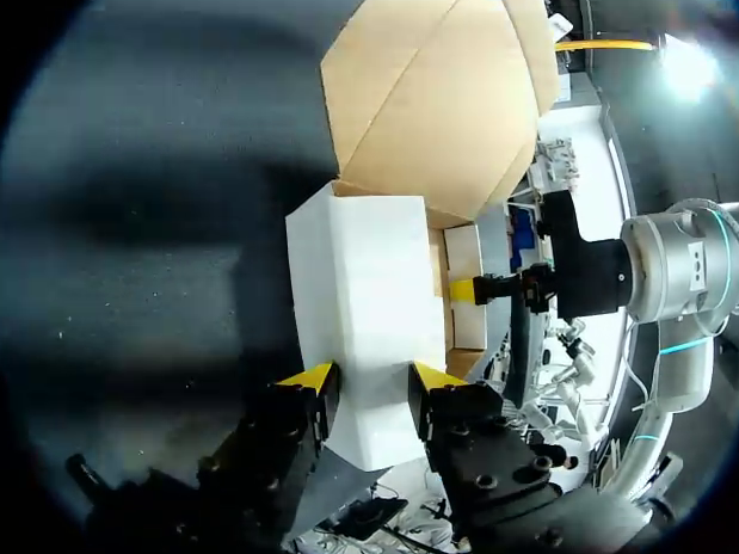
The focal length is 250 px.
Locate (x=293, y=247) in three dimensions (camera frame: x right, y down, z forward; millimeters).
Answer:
(-38, -15, 122)

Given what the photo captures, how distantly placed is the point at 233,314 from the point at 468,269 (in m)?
0.218

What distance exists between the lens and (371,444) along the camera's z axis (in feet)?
0.345

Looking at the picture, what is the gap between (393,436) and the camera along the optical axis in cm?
10.7

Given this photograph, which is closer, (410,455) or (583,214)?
(410,455)

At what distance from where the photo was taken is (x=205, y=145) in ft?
0.292

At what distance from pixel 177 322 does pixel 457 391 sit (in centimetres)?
11.5

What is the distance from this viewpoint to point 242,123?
0.102 meters

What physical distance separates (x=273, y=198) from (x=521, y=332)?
1.275m

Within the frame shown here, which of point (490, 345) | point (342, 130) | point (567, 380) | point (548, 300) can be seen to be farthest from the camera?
point (567, 380)

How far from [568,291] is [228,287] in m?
0.228

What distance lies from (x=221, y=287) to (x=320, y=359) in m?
0.058

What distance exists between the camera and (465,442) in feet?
0.191

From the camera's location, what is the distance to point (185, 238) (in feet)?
0.281

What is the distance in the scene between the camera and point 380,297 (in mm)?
104

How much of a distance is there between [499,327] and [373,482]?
410 millimetres

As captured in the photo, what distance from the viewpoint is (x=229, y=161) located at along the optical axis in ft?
0.327

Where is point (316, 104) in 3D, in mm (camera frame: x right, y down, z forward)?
(-36, -116, 139)

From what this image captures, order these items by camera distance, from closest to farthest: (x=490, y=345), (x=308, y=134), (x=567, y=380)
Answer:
(x=308, y=134)
(x=490, y=345)
(x=567, y=380)

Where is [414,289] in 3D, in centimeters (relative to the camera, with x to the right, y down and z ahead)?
(2.0, 0.6, 11.1)

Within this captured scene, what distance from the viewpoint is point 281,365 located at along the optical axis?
0.389 ft

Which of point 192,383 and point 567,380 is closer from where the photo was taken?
point 192,383

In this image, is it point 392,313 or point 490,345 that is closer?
point 392,313
